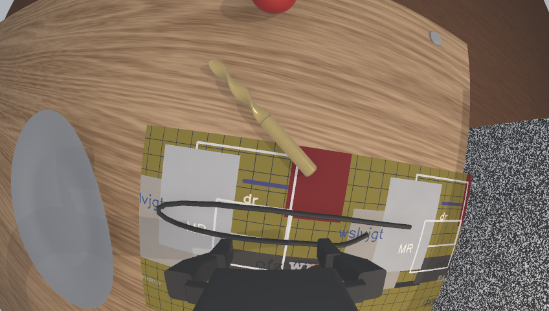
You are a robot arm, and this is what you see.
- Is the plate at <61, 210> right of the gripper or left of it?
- left
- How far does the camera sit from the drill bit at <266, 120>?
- roughly 16.7 cm
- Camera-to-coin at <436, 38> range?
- roughly 17.7 cm
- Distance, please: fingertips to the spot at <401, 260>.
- roughly 14.1 cm
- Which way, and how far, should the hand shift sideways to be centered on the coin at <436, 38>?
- right: 18.7 cm
